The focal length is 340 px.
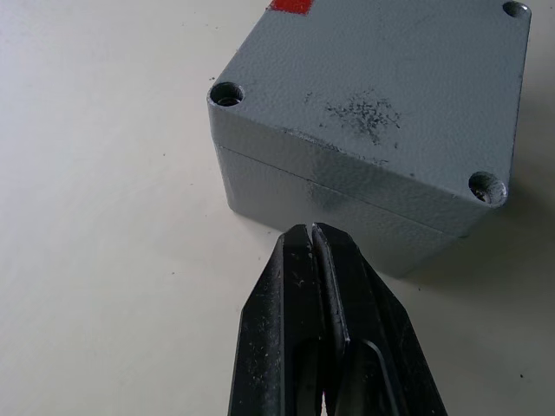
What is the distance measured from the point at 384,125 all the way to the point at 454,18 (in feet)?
0.159

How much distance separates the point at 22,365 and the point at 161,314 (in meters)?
0.044

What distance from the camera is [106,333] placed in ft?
0.363

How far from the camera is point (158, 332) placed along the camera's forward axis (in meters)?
0.111

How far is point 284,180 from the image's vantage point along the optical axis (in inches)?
3.74

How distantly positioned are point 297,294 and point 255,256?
2.40 inches

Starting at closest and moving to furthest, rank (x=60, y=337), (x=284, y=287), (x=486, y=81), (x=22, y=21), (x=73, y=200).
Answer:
(x=284, y=287), (x=486, y=81), (x=60, y=337), (x=73, y=200), (x=22, y=21)

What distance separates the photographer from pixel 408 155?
0.250ft

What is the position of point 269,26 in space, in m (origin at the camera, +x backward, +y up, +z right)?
(-0.093, 0.049, -0.002)

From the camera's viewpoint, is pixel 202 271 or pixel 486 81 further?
pixel 202 271

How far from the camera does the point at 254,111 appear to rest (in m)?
0.079

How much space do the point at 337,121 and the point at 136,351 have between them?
94 mm

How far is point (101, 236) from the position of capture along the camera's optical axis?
4.91 inches

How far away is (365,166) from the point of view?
7.7 cm

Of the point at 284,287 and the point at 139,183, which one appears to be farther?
the point at 139,183

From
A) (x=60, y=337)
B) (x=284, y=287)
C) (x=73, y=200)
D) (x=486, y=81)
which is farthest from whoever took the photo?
(x=73, y=200)

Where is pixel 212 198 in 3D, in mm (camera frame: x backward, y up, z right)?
(-134, 4, -26)

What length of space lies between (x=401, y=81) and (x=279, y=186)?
4.2cm

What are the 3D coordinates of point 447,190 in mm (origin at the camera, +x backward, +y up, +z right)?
(-73, 4, 37)

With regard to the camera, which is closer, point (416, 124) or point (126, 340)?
point (416, 124)

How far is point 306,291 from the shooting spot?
0.066 m

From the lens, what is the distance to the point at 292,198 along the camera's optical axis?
10.0 cm

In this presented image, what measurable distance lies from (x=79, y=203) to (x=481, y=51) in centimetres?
14.4
